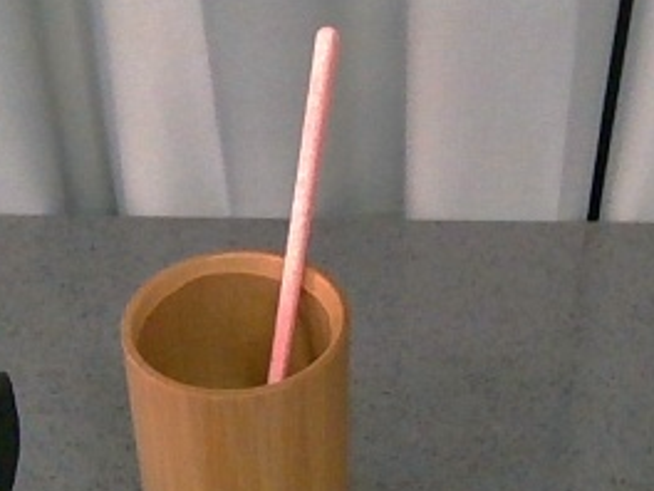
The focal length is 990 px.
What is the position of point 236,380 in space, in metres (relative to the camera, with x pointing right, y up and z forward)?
(-0.037, -0.055, 0.413)

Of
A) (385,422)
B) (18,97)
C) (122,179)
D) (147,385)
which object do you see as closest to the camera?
(147,385)

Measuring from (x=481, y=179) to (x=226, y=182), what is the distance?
0.165 metres

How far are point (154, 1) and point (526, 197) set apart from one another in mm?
266

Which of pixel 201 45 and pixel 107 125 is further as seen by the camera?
pixel 107 125

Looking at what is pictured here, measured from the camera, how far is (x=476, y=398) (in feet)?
1.672

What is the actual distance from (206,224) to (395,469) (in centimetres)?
24.3

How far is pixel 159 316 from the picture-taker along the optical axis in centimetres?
37.0

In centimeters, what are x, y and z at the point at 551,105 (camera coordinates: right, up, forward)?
(13.7, 8.6, 60.0)

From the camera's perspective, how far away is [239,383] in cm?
41.4

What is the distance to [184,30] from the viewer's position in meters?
0.577

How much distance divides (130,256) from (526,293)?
0.243m

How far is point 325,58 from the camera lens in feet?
1.175

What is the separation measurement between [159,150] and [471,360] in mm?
245

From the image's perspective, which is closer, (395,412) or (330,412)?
(330,412)

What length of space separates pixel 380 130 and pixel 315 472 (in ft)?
1.104

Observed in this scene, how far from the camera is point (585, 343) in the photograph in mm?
546

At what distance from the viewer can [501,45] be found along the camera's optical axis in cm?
57.8

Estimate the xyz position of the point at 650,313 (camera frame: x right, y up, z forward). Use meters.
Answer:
(0.185, -0.038, 0.567)

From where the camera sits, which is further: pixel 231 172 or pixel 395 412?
pixel 231 172

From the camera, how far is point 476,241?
0.630 meters

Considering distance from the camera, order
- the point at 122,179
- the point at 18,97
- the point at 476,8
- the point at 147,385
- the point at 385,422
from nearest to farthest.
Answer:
the point at 147,385 < the point at 385,422 < the point at 476,8 < the point at 18,97 < the point at 122,179

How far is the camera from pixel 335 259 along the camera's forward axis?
61.5cm
